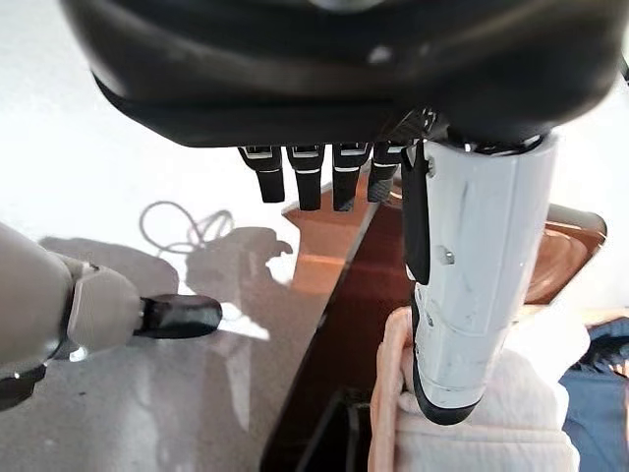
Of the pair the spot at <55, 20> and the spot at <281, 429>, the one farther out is the spot at <55, 20>.
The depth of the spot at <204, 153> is 22.2 inches.
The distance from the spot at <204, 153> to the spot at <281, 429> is 17.3 inches.
